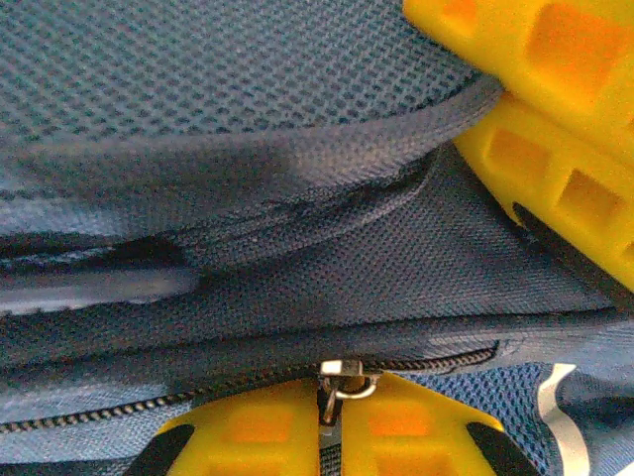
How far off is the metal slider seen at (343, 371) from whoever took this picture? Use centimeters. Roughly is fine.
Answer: 7 centimeters
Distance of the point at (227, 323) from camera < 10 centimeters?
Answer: Yep
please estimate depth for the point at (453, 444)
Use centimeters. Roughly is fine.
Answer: 6 centimeters
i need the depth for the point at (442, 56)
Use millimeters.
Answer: 57 millimeters
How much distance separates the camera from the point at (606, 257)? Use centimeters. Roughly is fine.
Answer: 5 centimeters
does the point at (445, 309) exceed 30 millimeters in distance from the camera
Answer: Yep
